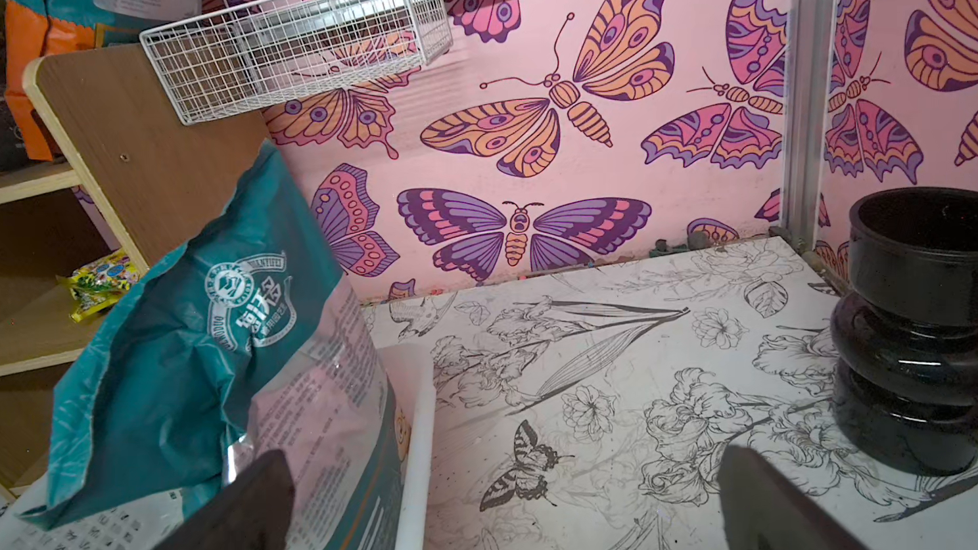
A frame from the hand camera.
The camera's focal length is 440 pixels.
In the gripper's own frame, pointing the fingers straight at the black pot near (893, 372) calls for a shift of 27 cm right and 14 cm down.
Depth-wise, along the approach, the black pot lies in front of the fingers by 17 cm.
